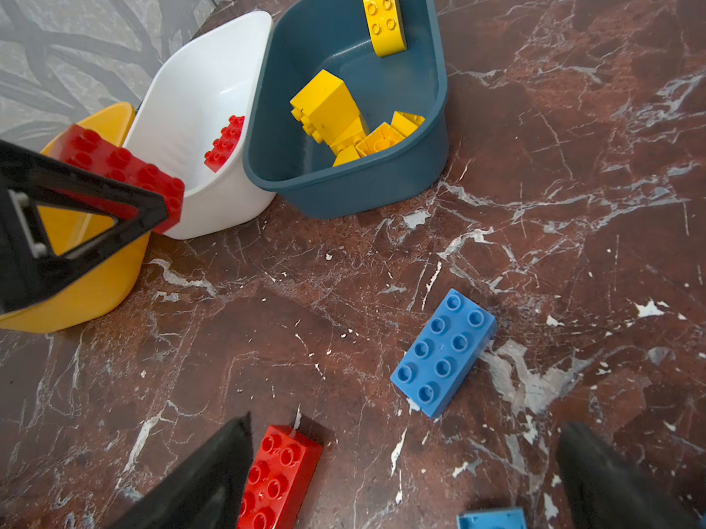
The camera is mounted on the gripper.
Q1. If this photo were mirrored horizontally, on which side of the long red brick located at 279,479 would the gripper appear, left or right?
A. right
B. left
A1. B

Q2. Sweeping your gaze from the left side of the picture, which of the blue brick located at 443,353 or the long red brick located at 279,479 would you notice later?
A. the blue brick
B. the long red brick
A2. A

